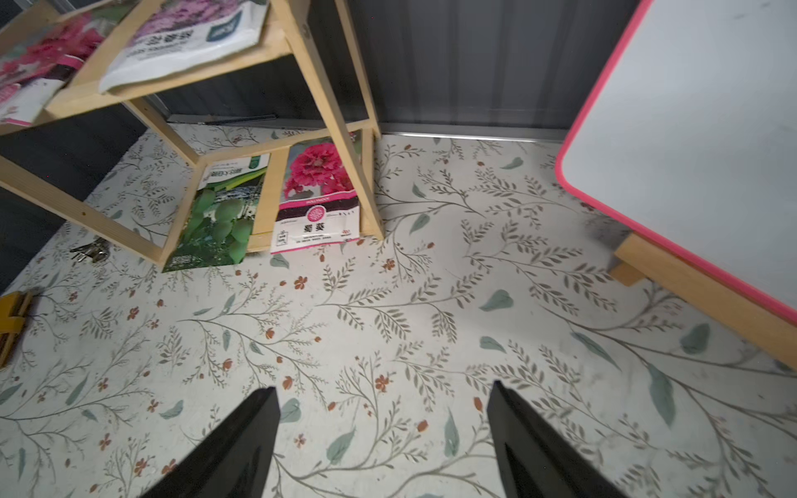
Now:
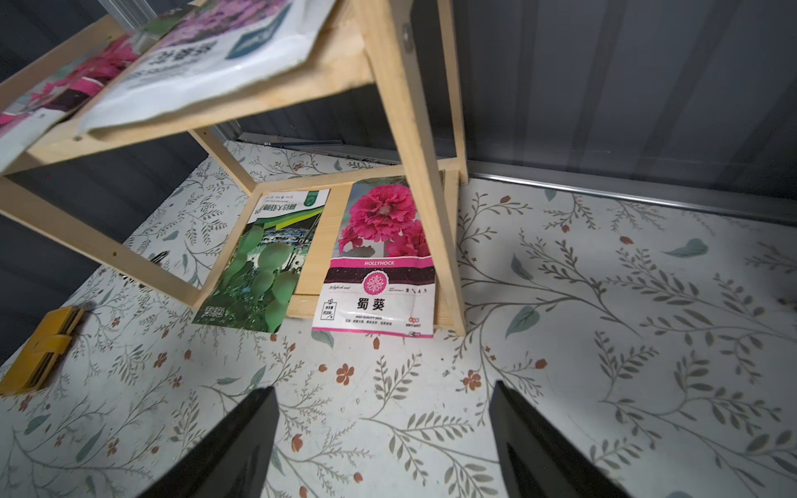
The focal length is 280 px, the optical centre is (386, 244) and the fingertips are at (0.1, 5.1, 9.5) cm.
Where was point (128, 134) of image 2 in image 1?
[139, 89]
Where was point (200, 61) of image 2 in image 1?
[188, 42]
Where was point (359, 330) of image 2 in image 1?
[307, 246]
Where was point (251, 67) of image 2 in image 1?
[227, 46]
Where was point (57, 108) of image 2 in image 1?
[54, 78]
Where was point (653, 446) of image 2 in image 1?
[488, 272]
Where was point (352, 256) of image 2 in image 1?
[296, 199]
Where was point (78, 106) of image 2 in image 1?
[70, 75]
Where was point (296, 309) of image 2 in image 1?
[255, 244]
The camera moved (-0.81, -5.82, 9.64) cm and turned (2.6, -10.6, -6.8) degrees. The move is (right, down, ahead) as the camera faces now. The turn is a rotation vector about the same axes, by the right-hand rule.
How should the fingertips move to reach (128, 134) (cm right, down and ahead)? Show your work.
Same point in image 1: (139, 89)
Lens distortion: small
Corrected for the turn = (139, 89) rotated by (-2.6, 10.6, 6.8) degrees = (239, 101)
Shift in x = 239 - 128 = 111 px
Pixels from centre = 239 - 386 = -147 px
Depth = (focal length * move right - pixels from centre * move ahead) / shift = (280 * (-0.81) - (-147) * 9.64) / 111 = (-226.8 - (-1417.08)) / 111 = 1190.28 / 111 = 10.7 cm
Right of the camera ≈ -9.9 cm
Down from the camera ≈ -3.9 cm
From the fingertips = (right, down, depth) - fingertips = (-9.9, -3.9, 10.7) - (0.1, 5.1, 9.5) = (-10.0, -9.0, 1.2) cm
Is that point where the fingertips would close? no
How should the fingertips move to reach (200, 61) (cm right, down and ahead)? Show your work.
Same point in image 1: (188, 42)
Lens distortion: small
Corrected for the turn = (188, 42) rotated by (-2.6, 10.6, 6.8) degrees = (282, 62)
Shift in x = 282 - 200 = 82 px
Pixels from centre = 282 - 386 = -104 px
Depth = (focal length * move right - pixels from centre * move ahead) / shift = (280 * (-0.81) - (-104) * 9.64) / 82 = (-226.8 - (-1002.56)) / 82 = 775.76 / 82 = 9.5 cm
Right of the camera ≈ -6.3 cm
Down from the camera ≈ -5.8 cm
From the fingertips = (right, down, depth) - fingertips = (-6.3, -5.8, 9.5) - (0.1, 5.1, 9.5) = (-6.4, -10.9, 0.0) cm
Is that point where the fingertips would close? no
